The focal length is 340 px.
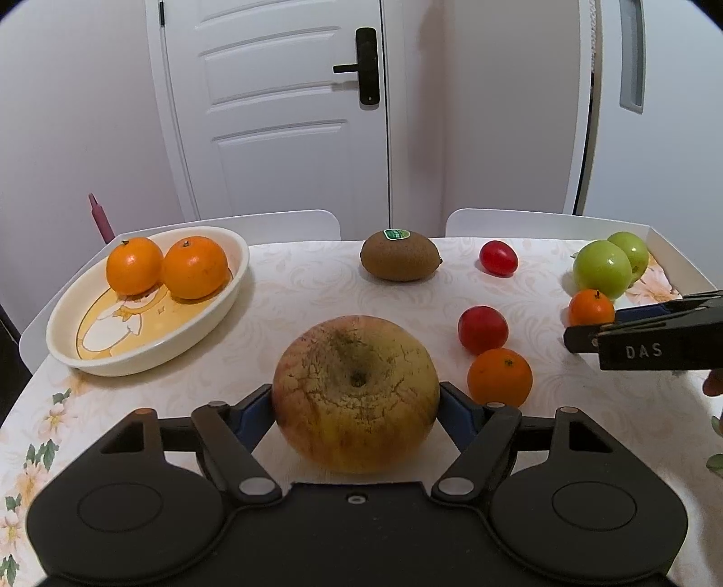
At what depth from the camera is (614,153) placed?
0.296 m

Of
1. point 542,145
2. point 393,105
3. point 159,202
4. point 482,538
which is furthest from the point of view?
point 159,202

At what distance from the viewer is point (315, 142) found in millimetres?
1014

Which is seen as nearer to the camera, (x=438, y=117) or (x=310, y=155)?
(x=438, y=117)

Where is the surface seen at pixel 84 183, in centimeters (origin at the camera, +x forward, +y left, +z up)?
(62.3, 72.5, 34.7)

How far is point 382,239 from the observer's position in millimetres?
256

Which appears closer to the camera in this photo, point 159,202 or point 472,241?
point 472,241

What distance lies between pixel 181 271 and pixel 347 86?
955mm

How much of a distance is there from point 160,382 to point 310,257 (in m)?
0.172

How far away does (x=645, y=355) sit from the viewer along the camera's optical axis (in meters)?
0.117

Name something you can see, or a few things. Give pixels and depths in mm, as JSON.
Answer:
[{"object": "pink stick", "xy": [102, 221], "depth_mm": 397}, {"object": "white door", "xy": [280, 108], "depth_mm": 937}, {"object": "big russet yellow-red apple", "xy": [355, 392], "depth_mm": 118}, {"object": "cream bowl", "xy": [68, 337], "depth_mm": 207}, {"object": "kiwi", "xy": [400, 254], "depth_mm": 251}]

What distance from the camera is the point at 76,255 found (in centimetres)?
63.0

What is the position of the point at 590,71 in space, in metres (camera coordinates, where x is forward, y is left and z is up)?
(0.237, -0.266, 0.277)

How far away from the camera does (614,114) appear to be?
264 millimetres

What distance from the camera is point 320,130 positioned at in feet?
3.241

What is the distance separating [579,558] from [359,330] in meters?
0.110

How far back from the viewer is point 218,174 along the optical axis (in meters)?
1.082

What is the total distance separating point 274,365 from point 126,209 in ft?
3.201
